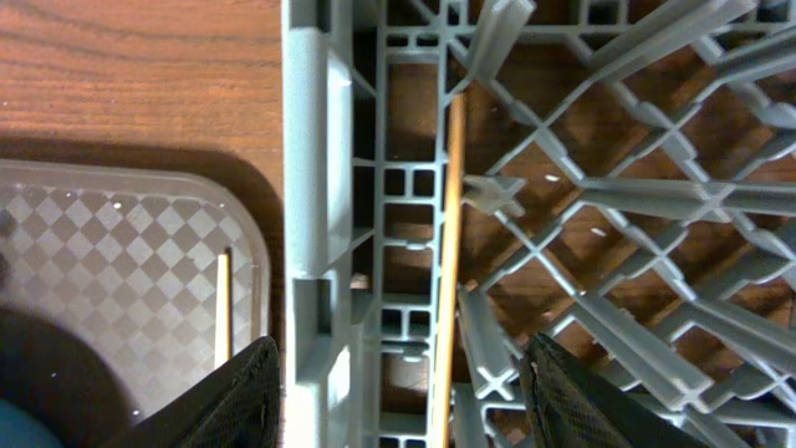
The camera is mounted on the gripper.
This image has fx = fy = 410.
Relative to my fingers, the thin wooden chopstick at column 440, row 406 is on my right.
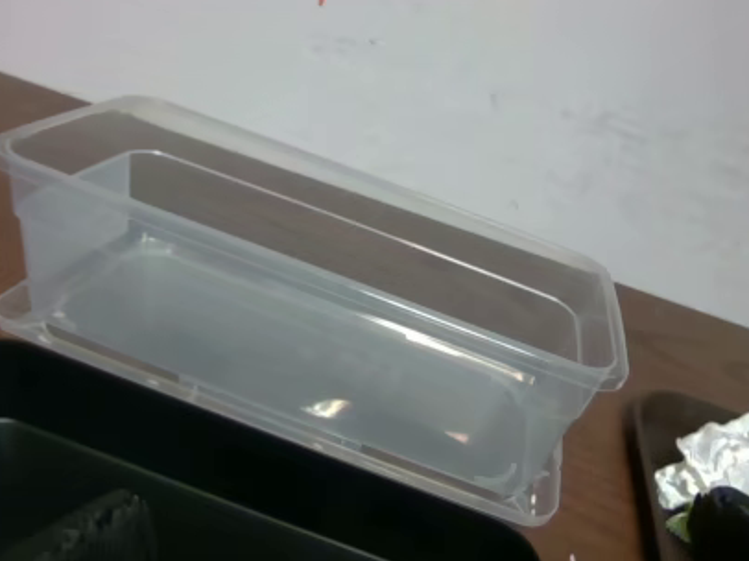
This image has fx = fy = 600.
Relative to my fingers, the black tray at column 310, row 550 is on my left.
